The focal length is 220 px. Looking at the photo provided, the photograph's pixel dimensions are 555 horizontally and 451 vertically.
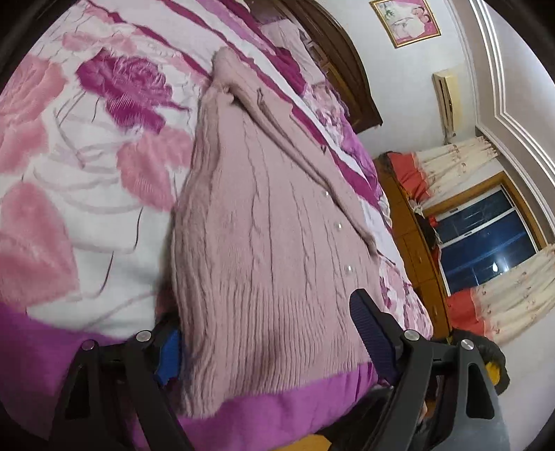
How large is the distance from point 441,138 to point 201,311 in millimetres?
3240

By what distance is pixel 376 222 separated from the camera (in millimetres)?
665

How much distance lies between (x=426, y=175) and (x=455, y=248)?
94.8 cm

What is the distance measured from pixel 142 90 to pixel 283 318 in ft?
0.607

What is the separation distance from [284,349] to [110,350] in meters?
0.102

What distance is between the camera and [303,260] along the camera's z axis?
18.5cm

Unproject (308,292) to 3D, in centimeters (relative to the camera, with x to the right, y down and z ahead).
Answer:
(2.5, 5.5, 17.1)

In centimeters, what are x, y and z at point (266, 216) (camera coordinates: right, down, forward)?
(-0.8, -0.6, 16.1)

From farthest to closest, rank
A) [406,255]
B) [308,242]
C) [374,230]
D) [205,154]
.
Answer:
[406,255] > [374,230] > [308,242] > [205,154]

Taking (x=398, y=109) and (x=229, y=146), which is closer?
(x=229, y=146)

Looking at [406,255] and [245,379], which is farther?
[406,255]

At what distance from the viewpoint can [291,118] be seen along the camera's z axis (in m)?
0.421

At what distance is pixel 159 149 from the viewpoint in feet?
0.346

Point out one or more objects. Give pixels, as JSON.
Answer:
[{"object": "pale pink cable-knit cardigan", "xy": [264, 223]}, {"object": "bed cover", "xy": [68, 156]}]

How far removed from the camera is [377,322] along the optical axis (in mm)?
79

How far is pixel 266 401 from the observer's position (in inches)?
4.37

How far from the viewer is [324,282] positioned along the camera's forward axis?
0.667 ft

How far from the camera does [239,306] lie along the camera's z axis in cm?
10.7
